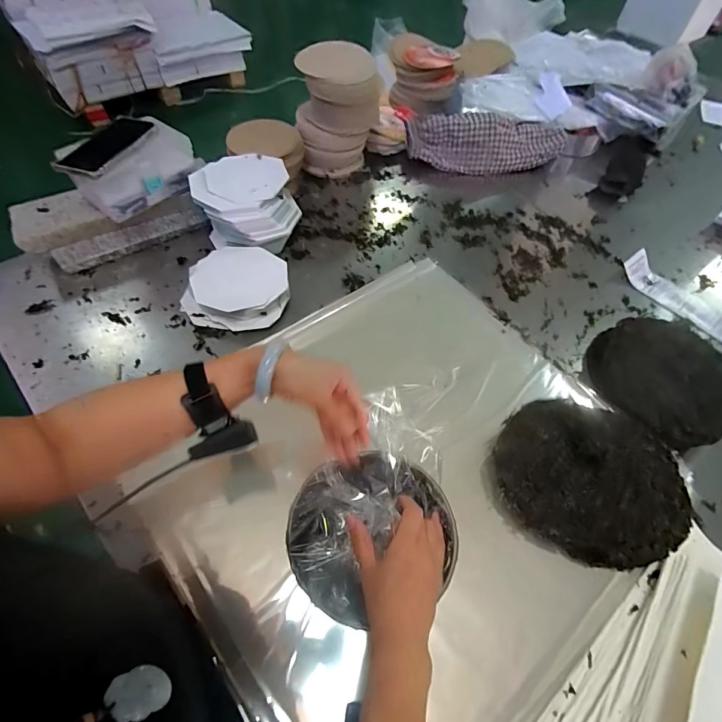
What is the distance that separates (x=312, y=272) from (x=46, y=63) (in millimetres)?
2175

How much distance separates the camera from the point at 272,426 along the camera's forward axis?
626mm

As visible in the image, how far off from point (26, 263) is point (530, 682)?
3.262 feet

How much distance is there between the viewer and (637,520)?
1.504ft

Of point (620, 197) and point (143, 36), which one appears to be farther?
point (143, 36)

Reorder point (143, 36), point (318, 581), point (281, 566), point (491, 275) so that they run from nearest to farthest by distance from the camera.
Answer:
1. point (318, 581)
2. point (281, 566)
3. point (491, 275)
4. point (143, 36)

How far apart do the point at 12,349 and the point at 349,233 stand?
0.60 meters

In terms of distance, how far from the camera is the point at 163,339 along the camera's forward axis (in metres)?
0.66

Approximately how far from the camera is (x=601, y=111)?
3.276 ft

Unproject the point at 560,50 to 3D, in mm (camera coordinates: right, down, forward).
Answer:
(652, -1004, 1376)

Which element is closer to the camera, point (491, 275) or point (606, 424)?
point (606, 424)

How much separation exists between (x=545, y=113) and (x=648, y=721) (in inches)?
44.12

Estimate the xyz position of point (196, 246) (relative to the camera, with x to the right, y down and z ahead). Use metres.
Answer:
(-0.307, -0.210, 0.771)

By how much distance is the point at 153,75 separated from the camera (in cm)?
219.6

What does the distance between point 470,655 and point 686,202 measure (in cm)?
106.9

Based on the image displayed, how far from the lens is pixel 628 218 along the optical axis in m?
0.90

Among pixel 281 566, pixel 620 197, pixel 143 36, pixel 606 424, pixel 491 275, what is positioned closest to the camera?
pixel 281 566

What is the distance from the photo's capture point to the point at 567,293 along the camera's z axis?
0.75 m

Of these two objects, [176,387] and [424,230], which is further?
[424,230]

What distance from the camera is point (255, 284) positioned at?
66.8cm

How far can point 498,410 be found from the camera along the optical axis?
570 millimetres

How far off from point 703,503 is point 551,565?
0.26 metres

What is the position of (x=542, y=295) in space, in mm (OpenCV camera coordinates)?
(336, -117, 746)
